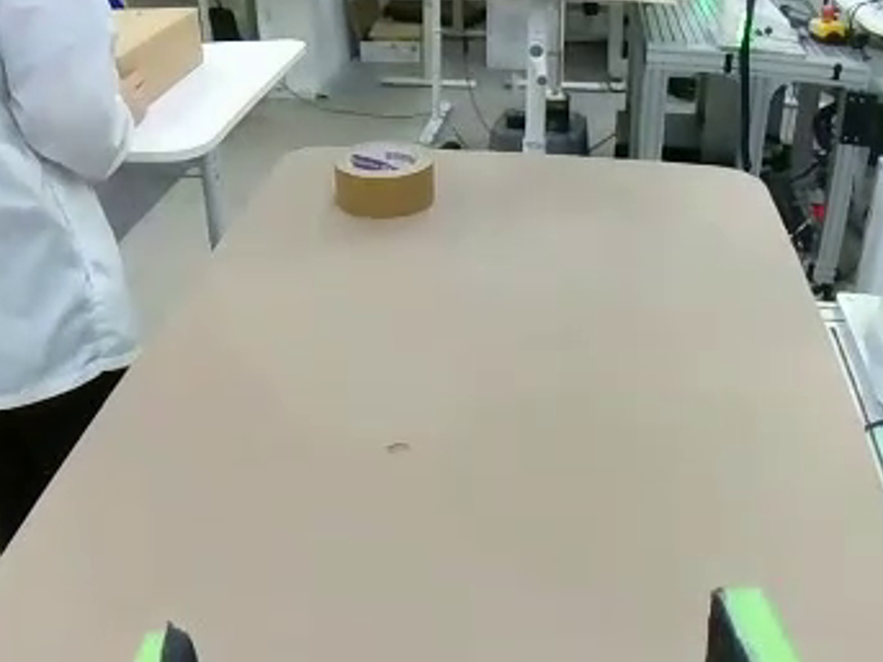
Tell me how far into the scene the tape roll sits, measured from the camera.
[a] 1.485 m
[b] 0.946 m
b
width check, the tape roll vs 0.08 m: is it wider
[a] No
[b] Yes
b
